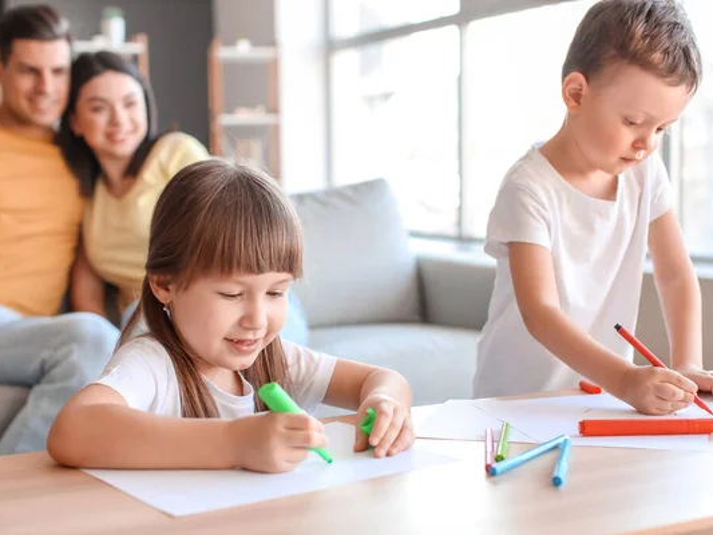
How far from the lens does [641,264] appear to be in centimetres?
173

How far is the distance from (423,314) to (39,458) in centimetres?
234

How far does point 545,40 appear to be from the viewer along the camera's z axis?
4319 mm

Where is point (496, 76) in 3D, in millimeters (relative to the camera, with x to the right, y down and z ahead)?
(648, -879, 4666)

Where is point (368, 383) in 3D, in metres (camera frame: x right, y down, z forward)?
(0.02, 0.15, 1.32)

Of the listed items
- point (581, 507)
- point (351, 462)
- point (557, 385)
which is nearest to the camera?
point (581, 507)

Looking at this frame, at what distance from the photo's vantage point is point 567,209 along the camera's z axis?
1667 millimetres

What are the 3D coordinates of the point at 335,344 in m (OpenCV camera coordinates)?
(-0.06, 0.22, 2.91)

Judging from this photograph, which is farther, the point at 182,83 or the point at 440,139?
the point at 182,83

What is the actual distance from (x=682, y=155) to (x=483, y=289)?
89cm

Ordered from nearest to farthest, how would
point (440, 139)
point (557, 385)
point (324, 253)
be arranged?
point (557, 385) → point (324, 253) → point (440, 139)

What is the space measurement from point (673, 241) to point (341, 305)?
1.62 m

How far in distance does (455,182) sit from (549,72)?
0.85 meters

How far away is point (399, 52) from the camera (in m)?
5.39

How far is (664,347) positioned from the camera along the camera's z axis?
8.51 ft

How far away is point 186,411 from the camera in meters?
1.25

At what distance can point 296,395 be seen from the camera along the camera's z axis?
139 cm

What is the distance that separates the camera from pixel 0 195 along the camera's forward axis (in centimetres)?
250

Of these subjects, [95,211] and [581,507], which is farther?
[95,211]

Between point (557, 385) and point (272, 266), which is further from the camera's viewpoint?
point (557, 385)

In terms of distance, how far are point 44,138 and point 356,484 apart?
1879 millimetres

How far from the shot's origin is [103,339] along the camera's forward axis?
7.30 ft

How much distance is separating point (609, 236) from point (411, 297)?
1.64 metres
